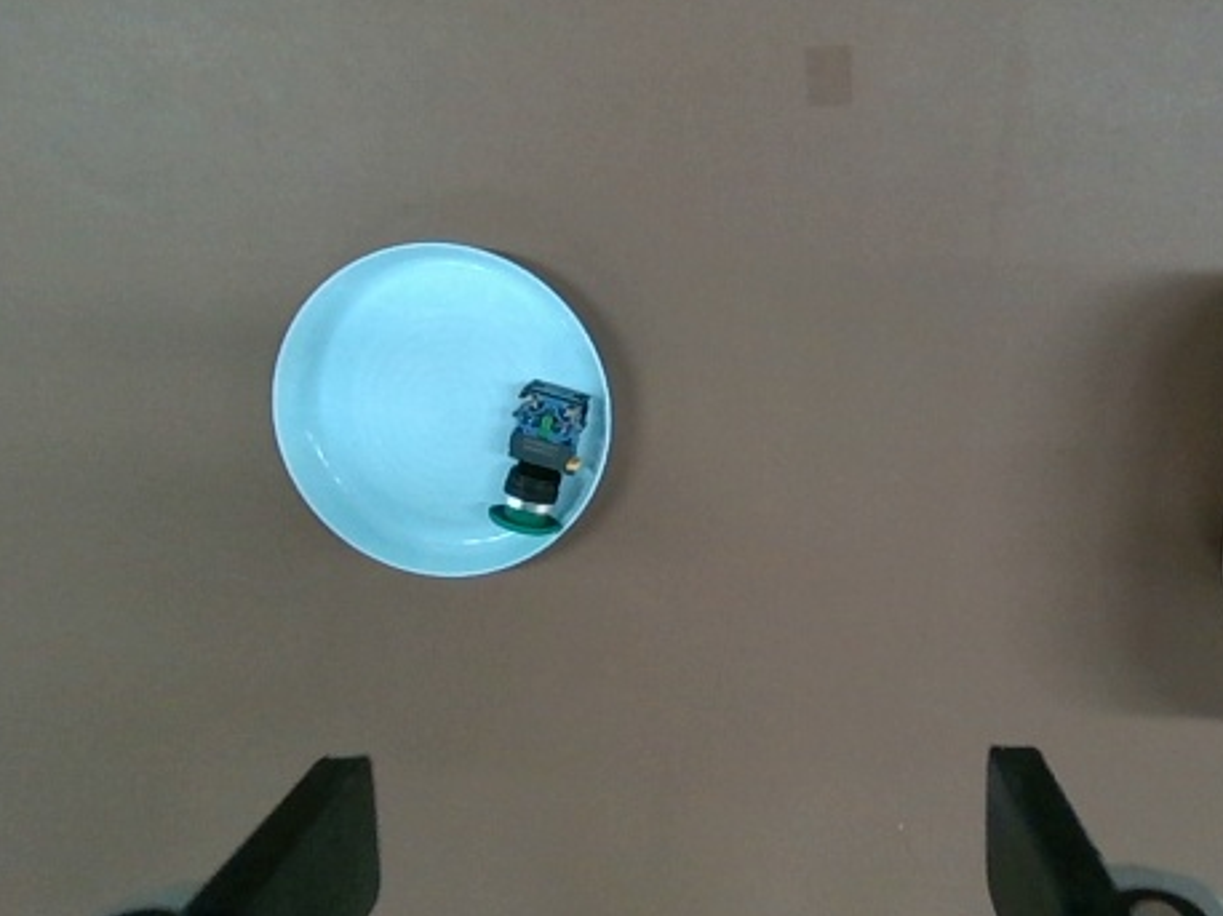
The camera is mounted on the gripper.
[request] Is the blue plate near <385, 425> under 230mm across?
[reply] Yes
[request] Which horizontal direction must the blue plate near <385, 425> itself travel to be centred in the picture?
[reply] right
